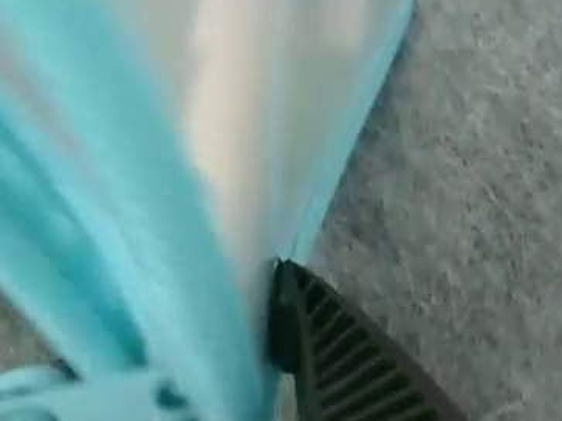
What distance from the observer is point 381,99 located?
0.771 ft

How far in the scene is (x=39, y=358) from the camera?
191mm

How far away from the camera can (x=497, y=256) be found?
23.2 cm

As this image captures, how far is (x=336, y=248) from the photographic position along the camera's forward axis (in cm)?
21.9

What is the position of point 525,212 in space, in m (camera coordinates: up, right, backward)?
(-0.001, 0.084, -0.238)

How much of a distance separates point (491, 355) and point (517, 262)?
0.033 m

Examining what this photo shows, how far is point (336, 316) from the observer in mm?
114

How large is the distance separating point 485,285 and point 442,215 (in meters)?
0.026

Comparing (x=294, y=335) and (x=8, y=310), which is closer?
(x=294, y=335)

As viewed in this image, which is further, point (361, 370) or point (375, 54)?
point (375, 54)

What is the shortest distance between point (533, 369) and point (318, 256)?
0.259 feet

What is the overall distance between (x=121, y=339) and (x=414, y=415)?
0.131 feet

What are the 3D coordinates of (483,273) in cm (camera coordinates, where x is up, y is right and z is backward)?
(-2.1, 6.7, -22.9)

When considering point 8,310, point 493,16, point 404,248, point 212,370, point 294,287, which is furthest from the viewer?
point 493,16

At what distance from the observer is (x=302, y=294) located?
0.123 m

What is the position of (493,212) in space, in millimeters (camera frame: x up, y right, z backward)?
(-1, 72, -235)

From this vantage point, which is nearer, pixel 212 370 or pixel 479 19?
pixel 212 370

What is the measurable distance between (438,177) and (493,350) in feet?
0.191

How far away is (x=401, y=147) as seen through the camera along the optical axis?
23.3cm

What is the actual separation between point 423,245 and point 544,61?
0.088 meters

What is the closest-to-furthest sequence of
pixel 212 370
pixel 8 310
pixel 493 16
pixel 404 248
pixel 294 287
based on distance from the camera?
pixel 212 370, pixel 294 287, pixel 8 310, pixel 404 248, pixel 493 16

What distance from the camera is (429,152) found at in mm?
235

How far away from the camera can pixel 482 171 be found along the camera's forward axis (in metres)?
0.238
